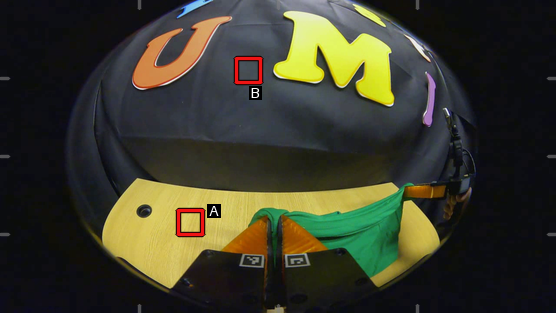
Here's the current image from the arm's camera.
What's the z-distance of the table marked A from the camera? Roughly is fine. 24 cm
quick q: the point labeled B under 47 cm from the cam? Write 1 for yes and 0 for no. 1
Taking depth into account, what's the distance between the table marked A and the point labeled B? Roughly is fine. 38 cm
